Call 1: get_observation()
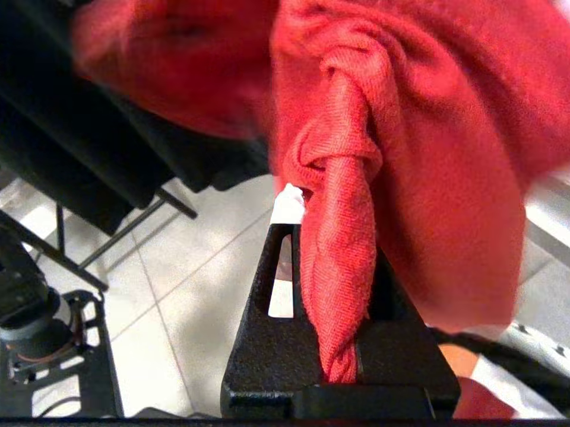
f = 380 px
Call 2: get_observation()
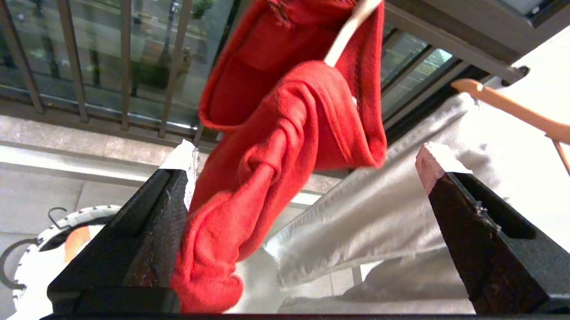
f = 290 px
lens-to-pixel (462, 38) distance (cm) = 71.6
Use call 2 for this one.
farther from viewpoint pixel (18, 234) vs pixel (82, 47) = pixel (18, 234)
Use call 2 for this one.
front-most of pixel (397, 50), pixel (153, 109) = pixel (397, 50)
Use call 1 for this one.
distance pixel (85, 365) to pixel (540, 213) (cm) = 78.9
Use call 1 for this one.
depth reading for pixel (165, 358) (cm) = 101.5
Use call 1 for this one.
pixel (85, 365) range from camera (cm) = 53.1
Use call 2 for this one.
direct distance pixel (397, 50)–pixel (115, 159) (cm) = 99.5
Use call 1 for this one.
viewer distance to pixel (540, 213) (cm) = 69.7
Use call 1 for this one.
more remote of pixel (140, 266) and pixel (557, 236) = pixel (140, 266)
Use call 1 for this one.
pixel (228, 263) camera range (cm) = 108.0
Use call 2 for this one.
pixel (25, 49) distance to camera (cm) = 77.1
